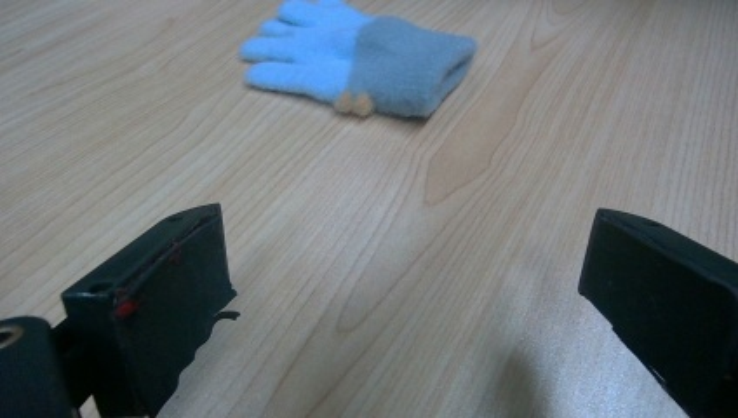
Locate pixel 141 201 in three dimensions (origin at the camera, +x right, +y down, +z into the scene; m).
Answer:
(-0.094, -0.003, 0.156)

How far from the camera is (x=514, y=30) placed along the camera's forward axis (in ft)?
0.736

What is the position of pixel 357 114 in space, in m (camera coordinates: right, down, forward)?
(-0.006, -0.046, 0.183)

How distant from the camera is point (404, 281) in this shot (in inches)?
5.04

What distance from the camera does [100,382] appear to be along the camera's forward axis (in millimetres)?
60

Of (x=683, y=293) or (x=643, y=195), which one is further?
(x=643, y=195)

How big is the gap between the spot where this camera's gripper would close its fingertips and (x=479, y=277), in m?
0.035

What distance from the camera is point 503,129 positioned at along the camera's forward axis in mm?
172

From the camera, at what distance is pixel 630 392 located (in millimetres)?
104

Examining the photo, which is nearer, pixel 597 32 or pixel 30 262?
pixel 30 262

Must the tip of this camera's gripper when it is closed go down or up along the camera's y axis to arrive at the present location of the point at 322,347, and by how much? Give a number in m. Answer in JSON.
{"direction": "down", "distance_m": 0.035}

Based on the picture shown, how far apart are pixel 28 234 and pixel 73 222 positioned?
17mm

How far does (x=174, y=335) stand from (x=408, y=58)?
15.5cm

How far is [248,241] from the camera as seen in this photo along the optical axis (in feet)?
0.464

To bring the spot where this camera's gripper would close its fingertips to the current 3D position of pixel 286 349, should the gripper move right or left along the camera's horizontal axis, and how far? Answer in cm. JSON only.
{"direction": "left", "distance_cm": 3.5}

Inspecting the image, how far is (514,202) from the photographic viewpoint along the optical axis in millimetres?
146

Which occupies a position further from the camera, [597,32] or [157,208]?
[597,32]

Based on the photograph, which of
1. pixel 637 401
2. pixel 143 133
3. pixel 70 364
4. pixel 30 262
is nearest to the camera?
pixel 70 364

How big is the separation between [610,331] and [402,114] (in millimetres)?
117

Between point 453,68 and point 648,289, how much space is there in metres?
0.138

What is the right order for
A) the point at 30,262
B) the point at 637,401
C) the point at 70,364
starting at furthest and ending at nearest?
the point at 30,262, the point at 637,401, the point at 70,364

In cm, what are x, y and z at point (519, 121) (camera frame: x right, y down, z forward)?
(7.0, -4.1, 17.5)

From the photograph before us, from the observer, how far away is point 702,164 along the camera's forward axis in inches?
6.06

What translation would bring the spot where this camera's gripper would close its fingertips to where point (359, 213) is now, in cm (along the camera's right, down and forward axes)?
(-1.3, -0.6, 3.3)

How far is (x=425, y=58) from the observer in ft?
0.582

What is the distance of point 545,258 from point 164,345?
0.383 ft
